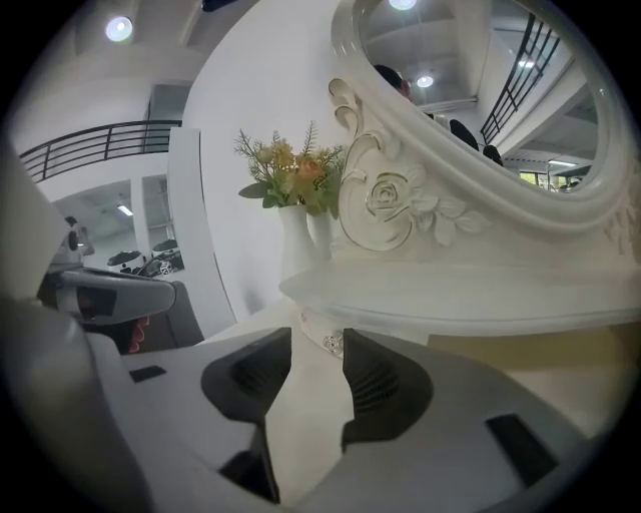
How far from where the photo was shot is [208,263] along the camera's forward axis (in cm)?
103.0

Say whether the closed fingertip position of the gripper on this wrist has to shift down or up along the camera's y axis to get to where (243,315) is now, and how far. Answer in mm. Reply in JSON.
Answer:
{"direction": "down", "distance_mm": 376}

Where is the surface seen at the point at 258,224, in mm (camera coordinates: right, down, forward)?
(-215, -103, 505)

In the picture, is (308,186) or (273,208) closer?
(308,186)

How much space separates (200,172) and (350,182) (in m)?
1.302

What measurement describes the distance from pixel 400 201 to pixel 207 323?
1508mm

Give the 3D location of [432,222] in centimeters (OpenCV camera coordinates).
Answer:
(14.6, -4.1, 16.9)

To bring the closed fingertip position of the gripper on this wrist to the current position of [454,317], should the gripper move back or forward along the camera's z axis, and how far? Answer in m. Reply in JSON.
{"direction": "back", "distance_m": 0.026}

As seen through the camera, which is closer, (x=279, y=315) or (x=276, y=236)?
(x=279, y=315)

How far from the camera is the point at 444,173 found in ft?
0.455

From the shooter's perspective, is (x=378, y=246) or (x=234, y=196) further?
(x=234, y=196)

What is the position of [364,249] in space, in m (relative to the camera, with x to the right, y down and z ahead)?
(0.071, -0.007, 0.239)

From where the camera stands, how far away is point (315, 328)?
181 mm

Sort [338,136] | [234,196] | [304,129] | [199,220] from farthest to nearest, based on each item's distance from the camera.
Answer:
[199,220]
[234,196]
[304,129]
[338,136]

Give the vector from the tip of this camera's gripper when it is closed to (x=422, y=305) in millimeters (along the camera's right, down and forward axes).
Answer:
(88, -12, -2)

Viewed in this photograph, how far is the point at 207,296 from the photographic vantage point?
40.78 inches

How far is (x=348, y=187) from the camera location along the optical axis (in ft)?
0.741

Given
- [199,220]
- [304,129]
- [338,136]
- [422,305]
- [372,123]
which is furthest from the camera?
[199,220]

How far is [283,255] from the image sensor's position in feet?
0.983

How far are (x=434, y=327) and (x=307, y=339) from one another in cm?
17.7

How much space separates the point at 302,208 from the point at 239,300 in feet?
2.933

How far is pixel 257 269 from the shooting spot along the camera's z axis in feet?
1.960

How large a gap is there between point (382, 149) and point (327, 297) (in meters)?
0.207

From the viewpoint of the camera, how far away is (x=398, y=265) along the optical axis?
20.8cm

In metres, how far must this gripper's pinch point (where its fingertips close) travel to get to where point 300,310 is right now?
0.094

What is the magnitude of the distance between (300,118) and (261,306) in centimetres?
72.5

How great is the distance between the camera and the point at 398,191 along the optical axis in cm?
17.4
